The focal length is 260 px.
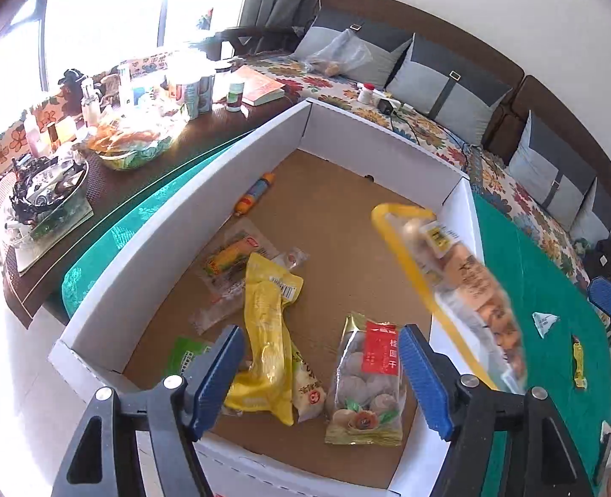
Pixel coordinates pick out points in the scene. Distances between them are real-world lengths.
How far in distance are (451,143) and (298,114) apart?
904 millimetres

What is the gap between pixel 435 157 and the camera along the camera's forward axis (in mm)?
375

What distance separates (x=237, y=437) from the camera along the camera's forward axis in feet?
0.58

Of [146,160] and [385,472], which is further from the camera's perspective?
[146,160]

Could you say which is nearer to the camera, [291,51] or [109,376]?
[109,376]

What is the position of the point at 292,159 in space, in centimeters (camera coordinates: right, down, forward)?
(-2.4, -15.1, 42.6)

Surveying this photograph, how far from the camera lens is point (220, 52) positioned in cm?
102.0

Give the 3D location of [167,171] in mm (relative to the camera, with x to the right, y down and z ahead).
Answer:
(-264, -149, 435)

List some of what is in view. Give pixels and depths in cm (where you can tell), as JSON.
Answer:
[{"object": "red-labelled dried longan pack", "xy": [370, 385], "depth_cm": 19.2}, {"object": "green cloth", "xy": [542, 274], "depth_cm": 45.0}, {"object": "white cardboard box", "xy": [190, 240], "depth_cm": 24.4}, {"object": "cluttered dark table", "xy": [137, 182], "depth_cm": 39.4}, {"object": "flowered sofa", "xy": [423, 125], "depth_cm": 97.5}, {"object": "yellow-edged peanut bag", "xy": [466, 295]}]

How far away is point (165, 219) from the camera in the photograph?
187 mm

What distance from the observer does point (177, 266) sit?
23.9cm

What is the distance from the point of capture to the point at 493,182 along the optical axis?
32.81 inches

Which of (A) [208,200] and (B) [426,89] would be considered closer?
(A) [208,200]

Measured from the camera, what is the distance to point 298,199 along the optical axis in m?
0.37

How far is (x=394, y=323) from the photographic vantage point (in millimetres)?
285

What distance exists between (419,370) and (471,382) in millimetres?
22

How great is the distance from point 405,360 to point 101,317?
0.20 metres

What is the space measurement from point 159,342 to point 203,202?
141mm
